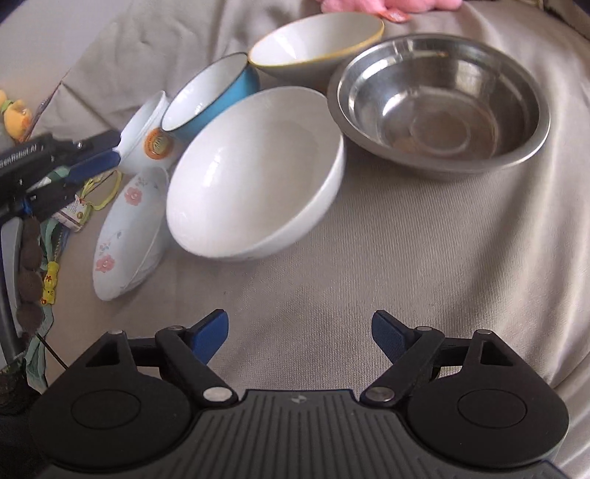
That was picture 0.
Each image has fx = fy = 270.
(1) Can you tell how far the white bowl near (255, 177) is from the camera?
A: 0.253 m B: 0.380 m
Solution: A
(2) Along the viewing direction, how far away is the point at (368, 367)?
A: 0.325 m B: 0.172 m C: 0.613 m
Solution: B
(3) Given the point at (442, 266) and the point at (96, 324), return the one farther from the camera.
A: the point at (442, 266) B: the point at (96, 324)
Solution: B
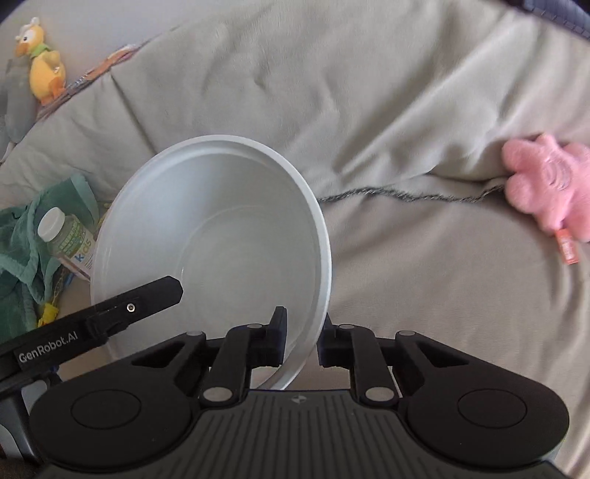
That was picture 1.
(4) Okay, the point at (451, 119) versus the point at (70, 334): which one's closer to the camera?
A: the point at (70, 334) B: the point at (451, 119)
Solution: A
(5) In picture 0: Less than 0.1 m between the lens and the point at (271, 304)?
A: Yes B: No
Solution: B
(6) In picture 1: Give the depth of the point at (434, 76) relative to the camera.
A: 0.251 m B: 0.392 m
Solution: A
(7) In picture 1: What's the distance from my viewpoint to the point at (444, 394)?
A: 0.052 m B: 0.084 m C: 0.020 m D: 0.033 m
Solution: A
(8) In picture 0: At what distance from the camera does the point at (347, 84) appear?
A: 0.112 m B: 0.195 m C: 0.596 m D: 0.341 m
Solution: B
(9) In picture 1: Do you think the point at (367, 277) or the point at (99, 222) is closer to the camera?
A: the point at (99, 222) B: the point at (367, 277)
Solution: B
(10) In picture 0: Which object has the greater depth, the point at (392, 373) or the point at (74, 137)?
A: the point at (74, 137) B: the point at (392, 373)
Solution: A
